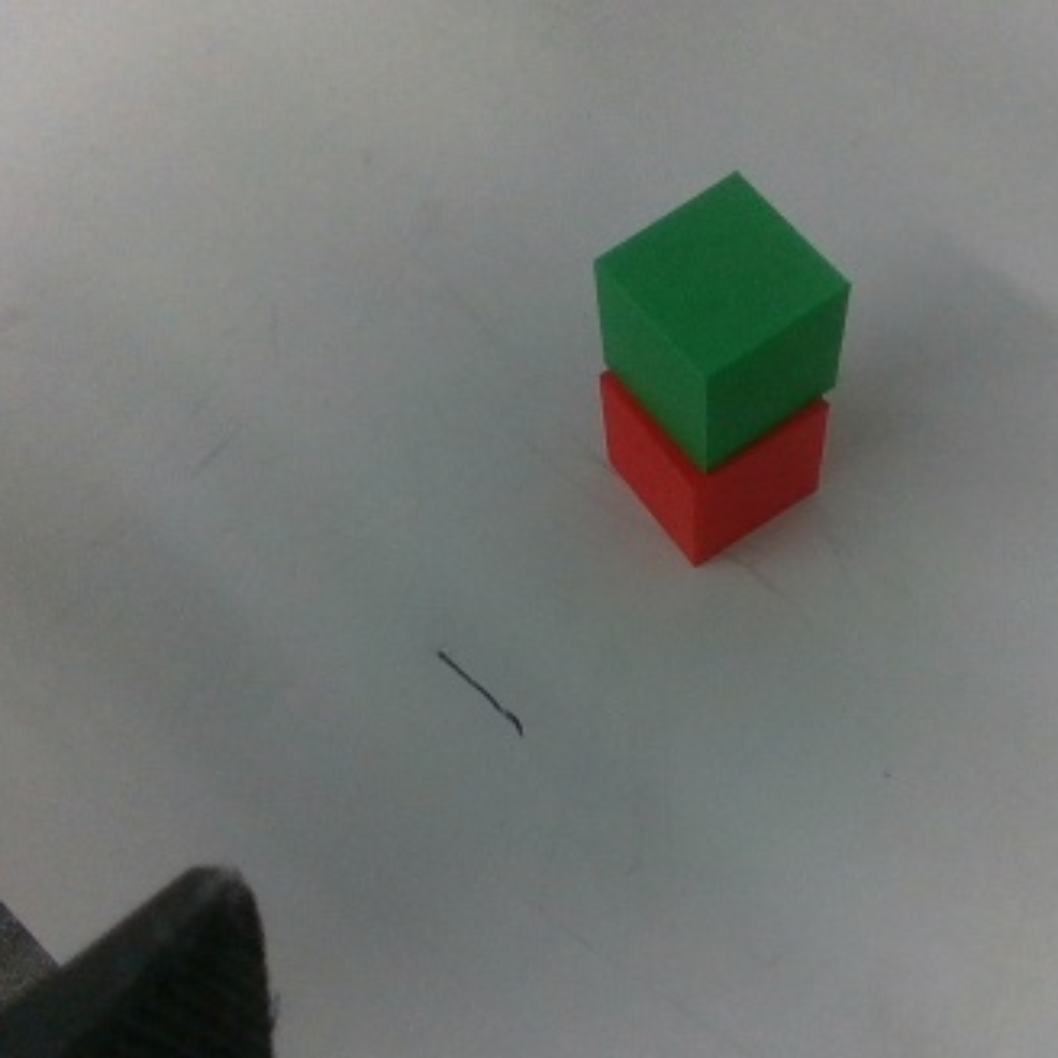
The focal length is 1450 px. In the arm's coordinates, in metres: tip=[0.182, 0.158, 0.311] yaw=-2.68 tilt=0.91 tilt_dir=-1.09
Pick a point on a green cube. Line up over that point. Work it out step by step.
Green cube: at (727, 301)
Going straight down, the gripper lands: below the image
Offset right in the image ≈ 0.016 m
Offset up in the image ≈ 0.232 m
Image right, in the arm's axes = (cos(yaw), sin(yaw)) = (cos(-2.68), sin(-2.68)) = (-0.895, -0.445)
Image up, in the arm's axes = (-sin(yaw), cos(yaw)) = (0.445, -0.895)
Move = offset right * image right + offset up * image up = 0.016 * (-0.895, -0.445) + 0.232 * (0.445, -0.895) = (0.089, -0.215) m
Target = tip + move = (0.182, 0.158) + (0.089, -0.215) = (0.271, -0.057) m
Distance to move = sqrt(0.089^2 + (-0.215)^2) = 0.233 m
Lined up before moving (within 0.02 m)? 0.233 >= 0.02, so no
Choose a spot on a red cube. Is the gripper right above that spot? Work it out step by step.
Red cube: at (711, 504)
Going straight down, the gripper lands: below the image
Offset right in the image ≈ 0.014 m
Offset up in the image ≈ 0.217 m
Image right, in the arm's axes = (cos(yaw), sin(yaw)) = (cos(-2.68), sin(-2.68)) = (-0.895, -0.445)
Image up, in the arm's axes = (-sin(yaw), cos(yaw)) = (0.445, -0.895)
Move = offset right * image right + offset up * image up = 0.014 * (-0.895, -0.445) + 0.217 * (0.445, -0.895) = (0.084, -0.200) m
Target = tip + move = (0.182, 0.158) + (0.084, -0.200) = (0.266, -0.042) m
Distance to move = sqrt(0.084^2 + (-0.200)^2) = 0.217 m
Lined up (within 0.02 m)? 0.217 >= 0.02, so no
